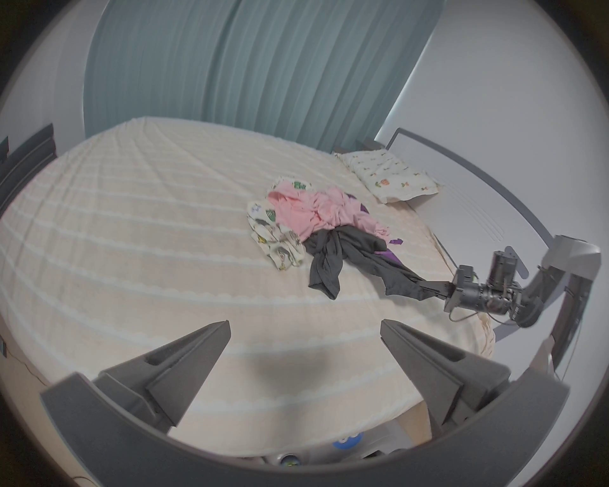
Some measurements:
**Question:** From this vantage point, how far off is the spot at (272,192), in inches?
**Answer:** About 15.5 in.

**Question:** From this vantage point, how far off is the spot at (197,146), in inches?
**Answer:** About 22.6 in.

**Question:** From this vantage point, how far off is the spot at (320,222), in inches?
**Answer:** About 15.4 in.

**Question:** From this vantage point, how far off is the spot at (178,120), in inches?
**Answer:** About 31.5 in.

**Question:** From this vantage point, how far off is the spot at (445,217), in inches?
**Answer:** About 27.7 in.

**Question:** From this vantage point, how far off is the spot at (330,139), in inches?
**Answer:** About 57.1 in.

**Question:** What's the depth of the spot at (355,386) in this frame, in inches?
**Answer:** About 8.1 in.

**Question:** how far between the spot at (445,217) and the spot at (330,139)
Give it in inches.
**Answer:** About 49.5 in.

